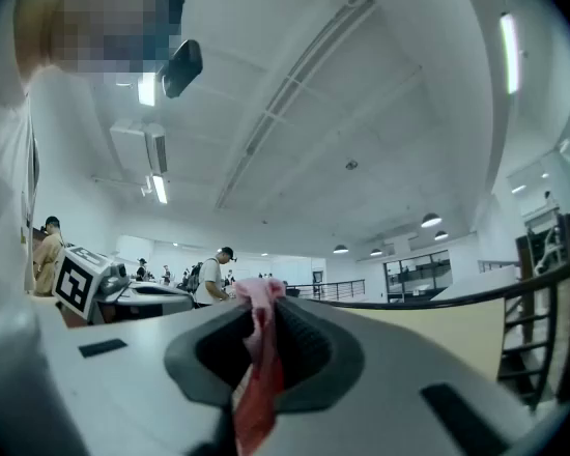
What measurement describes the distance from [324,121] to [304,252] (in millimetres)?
4364

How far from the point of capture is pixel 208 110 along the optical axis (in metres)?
1.84

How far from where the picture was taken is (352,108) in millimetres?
2077

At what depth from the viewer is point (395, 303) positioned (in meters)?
1.07

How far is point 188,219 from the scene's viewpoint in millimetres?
4260

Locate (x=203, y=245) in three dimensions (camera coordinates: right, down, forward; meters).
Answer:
(-2.470, 0.547, 4.402)

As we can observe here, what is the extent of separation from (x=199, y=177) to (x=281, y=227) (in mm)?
3161

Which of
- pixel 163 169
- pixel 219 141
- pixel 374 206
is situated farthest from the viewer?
pixel 374 206

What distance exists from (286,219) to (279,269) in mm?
1896

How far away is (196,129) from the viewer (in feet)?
6.88

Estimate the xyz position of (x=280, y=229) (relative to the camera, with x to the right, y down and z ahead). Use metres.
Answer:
(-0.161, 0.058, 5.494)

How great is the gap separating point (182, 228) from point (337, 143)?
15.327 feet

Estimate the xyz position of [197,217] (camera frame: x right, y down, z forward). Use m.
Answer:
(-2.698, -0.316, 4.391)

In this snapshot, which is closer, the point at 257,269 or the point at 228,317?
the point at 228,317

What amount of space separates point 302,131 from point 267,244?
3.65 meters

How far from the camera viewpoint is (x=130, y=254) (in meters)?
3.53

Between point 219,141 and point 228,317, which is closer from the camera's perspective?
point 228,317

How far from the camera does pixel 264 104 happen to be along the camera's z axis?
1783mm

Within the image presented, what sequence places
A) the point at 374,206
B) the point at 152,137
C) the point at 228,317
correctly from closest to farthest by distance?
the point at 228,317, the point at 152,137, the point at 374,206

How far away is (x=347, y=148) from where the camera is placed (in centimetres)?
287.5

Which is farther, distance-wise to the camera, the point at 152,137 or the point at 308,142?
the point at 308,142

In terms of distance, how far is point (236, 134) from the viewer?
2.36 m

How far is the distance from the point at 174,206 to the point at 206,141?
2.77 metres
